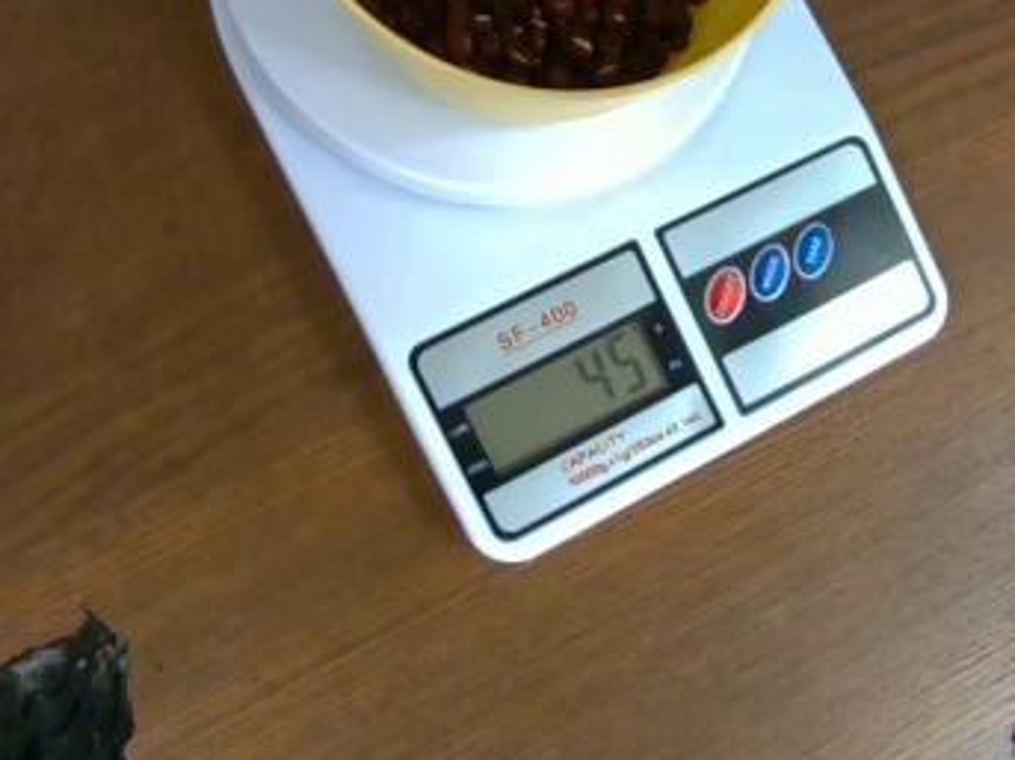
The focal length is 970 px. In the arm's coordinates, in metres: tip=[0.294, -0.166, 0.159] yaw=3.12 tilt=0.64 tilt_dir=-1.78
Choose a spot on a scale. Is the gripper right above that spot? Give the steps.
Scale: at (412, 270)
Going straight down, the gripper lands at: (498, 591)
Error right in the picture ≈ -0.025 m
Error up in the picture ≈ 0.081 m
Picture right, in the arm's axes = (cos(yaw), sin(yaw)) = (cos(3.12), sin(3.12)) = (-1.000, 0.022)
Picture up, in the arm's axes = (-sin(yaw), cos(yaw)) = (-0.022, -1.000)
Move = error right × picture right + error up × picture up = -0.025 × (-1.000, 0.022) + 0.081 × (-0.022, -1.000) = (0.023, -0.082) m
Target = tip + move = (0.294, -0.166) + (0.023, -0.082) = (0.317, -0.248) m
Distance to move = √(0.023² + (-0.082)²) = 0.085 m
Lined up (within 0.02 m)? 0.085 ≥ 0.02, so no
